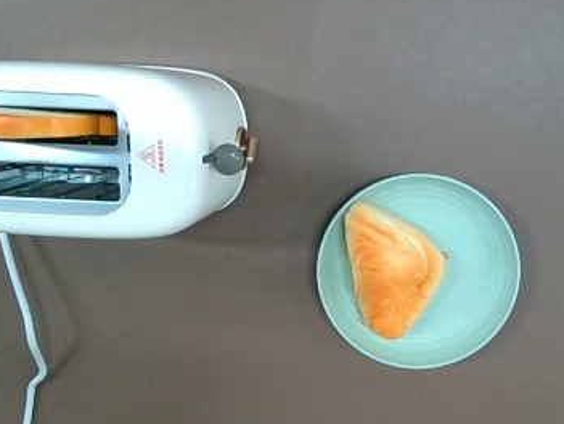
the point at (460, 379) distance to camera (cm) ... 62.8
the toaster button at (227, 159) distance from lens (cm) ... 48.7
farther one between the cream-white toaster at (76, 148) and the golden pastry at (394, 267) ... golden pastry
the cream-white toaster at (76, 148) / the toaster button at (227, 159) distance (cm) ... 11.1
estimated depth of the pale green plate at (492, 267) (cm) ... 59.4
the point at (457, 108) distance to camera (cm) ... 58.2
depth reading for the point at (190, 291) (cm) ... 65.9
